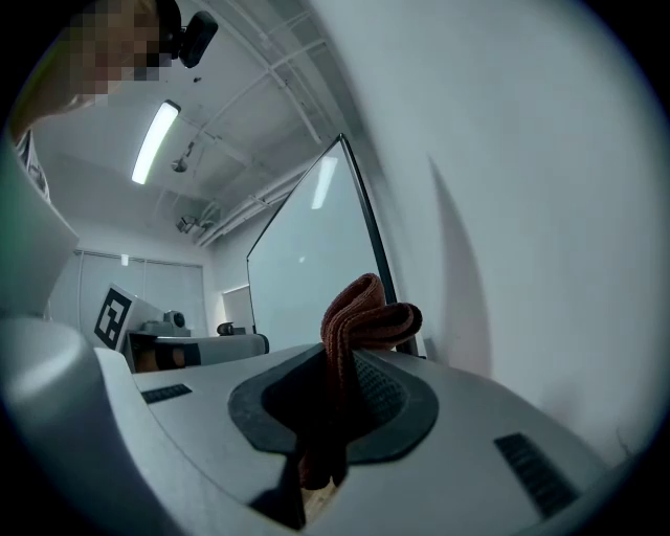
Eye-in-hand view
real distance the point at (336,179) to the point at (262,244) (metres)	0.702
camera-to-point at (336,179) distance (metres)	0.438
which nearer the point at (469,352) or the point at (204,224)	point at (469,352)
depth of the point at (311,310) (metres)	0.556
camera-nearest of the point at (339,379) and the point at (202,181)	point at (339,379)
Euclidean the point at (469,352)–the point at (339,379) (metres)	0.611
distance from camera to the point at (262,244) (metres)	0.943
